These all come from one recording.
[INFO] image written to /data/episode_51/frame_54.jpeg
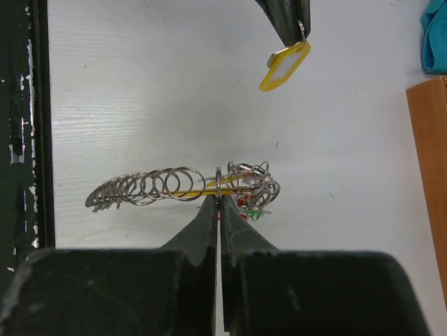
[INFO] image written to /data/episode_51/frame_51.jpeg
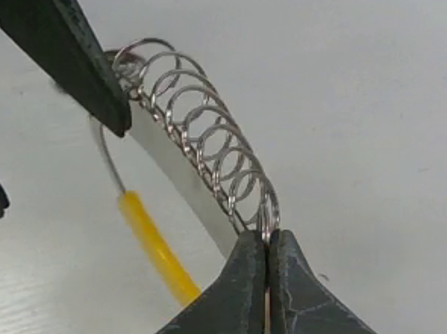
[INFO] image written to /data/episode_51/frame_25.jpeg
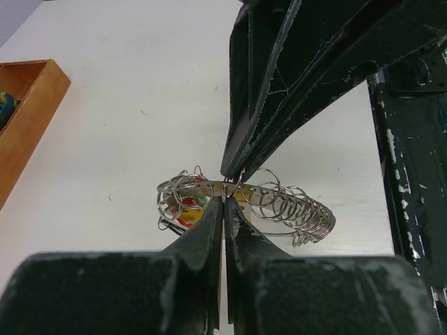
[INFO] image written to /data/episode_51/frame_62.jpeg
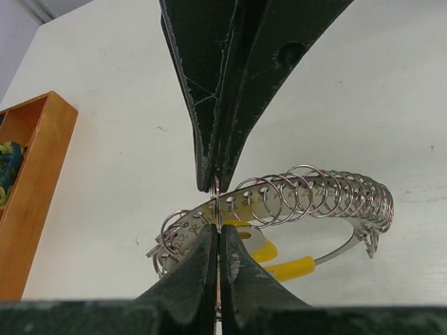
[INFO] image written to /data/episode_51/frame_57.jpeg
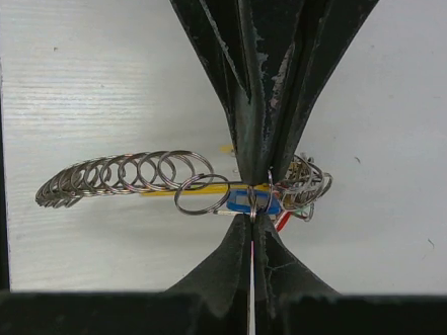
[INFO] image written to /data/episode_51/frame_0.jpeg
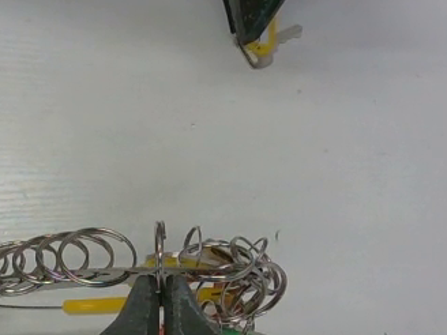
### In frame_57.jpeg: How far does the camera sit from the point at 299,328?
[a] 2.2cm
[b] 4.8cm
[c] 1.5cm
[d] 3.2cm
d

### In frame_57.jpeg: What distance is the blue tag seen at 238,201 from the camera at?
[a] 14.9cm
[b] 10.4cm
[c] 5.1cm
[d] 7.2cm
a

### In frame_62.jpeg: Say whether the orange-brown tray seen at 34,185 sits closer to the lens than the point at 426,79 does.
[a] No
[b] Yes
a

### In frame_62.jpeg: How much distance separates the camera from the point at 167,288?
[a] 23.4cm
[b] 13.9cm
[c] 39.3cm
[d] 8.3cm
d

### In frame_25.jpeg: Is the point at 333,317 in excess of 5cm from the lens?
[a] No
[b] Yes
a

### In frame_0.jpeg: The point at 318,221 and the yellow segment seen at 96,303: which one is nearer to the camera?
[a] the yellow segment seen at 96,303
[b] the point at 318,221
a

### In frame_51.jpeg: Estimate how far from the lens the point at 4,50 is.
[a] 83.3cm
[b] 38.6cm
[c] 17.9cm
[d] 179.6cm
b

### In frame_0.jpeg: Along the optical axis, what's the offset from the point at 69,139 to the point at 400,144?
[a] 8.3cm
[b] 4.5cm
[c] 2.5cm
a

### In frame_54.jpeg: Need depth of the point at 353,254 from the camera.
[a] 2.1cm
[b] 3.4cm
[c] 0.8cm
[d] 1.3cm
b

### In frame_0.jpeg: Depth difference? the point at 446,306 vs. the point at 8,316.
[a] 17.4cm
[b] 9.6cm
b

